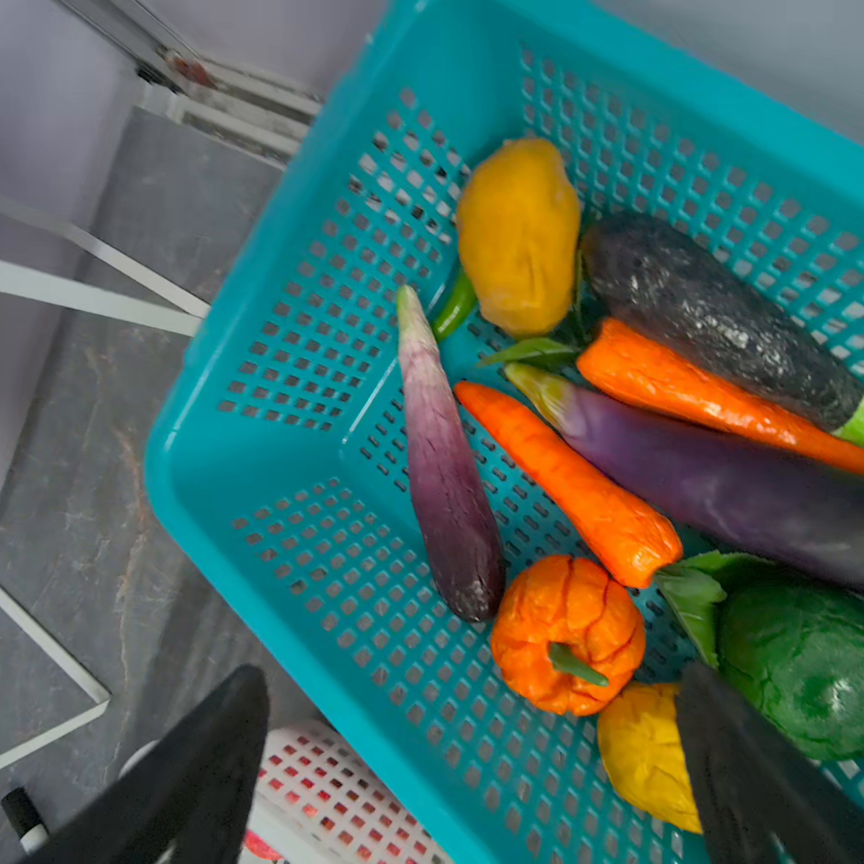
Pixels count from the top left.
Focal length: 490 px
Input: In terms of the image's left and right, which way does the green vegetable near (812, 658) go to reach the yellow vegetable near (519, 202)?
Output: left
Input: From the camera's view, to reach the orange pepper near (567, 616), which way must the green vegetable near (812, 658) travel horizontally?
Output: left
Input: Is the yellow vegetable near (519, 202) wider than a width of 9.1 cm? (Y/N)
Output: N
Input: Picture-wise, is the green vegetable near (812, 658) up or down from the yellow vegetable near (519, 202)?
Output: down
